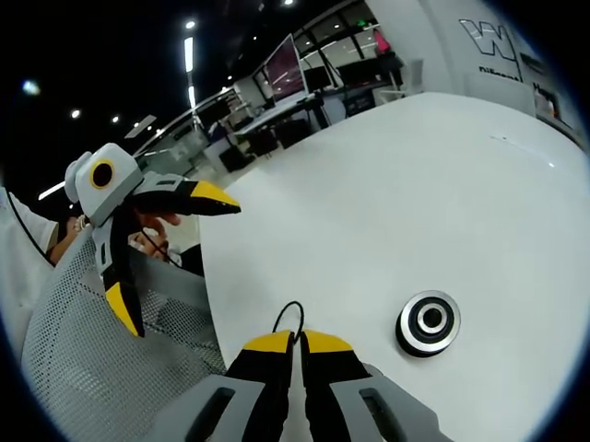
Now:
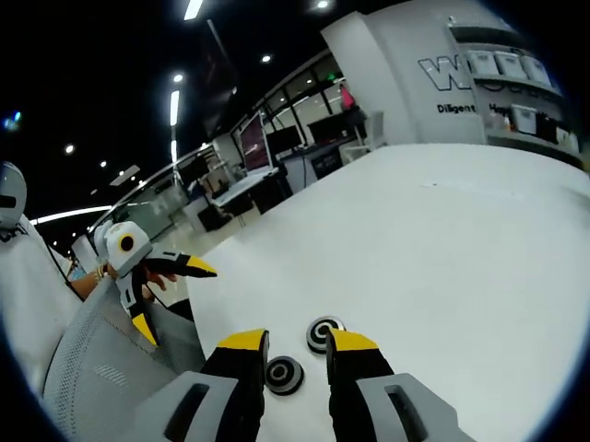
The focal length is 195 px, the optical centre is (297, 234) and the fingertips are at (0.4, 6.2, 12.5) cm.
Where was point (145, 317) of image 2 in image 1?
[122, 288]
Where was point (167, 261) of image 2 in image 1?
[163, 194]
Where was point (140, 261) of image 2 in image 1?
[125, 200]
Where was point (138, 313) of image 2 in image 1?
[113, 283]
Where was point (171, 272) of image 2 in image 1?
[171, 211]
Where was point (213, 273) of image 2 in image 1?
[234, 207]
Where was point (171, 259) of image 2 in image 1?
[168, 189]
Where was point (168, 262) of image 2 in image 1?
[164, 195]
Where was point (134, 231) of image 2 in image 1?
[113, 156]
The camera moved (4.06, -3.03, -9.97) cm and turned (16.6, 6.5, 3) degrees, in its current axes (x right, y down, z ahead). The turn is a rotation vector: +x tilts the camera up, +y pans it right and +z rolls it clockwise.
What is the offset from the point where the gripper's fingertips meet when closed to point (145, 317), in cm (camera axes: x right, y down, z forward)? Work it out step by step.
Same point in image 1: (122, 288)
Lens distortion: noticeable, but triangulation still works here
Without the rotation = (122, 288) rotated by (-16.6, -6.5, -3) degrees = (49, 383)
Shift in x = 49 - 145 = -96 px
Pixels from centre = 49 - 297 = -248 px
Depth = (focal length · move right - pixels from centre · move ahead) / shift = (195 · 4.06 - (-248) · (-9.97)) / (-96) = (791.7 - 2472.56) / (-96) = -1680.86 / (-96) = 17.5 cm
Right of the camera ≈ -19.4 cm
Down from the camera ≈ 10.5 cm
From the fingertips = (right, down, depth) - fingertips = (-19.4, 10.5, 17.5) - (0.4, 6.2, 12.5) = (-19.8, 4.3, 5.0) cm
Is that point where the fingertips would close? no
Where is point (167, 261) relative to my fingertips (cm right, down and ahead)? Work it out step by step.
Same point in image 1: (163, 194)
Lens distortion: too large to triangulate
Depth ≈ 23.9 cm
Right of the camera ≈ -19.1 cm
Down from the camera ≈ 4.0 cm
From the fingertips = (right, down, depth) - fingertips = (-19.1, 4.0, 23.9) - (0.4, 6.2, 12.5) = (-19.5, -2.2, 11.4) cm
Is that point where the fingertips would close? no
